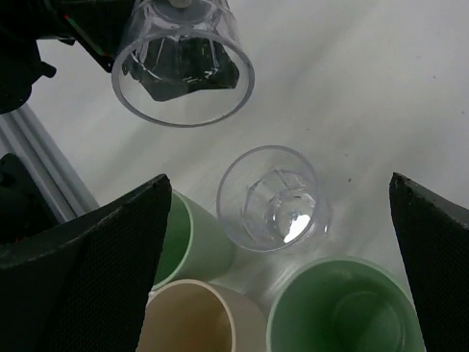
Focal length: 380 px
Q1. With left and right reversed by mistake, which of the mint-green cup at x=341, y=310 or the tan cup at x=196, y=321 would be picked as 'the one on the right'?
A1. the tan cup

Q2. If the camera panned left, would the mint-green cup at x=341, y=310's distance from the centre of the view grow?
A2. yes

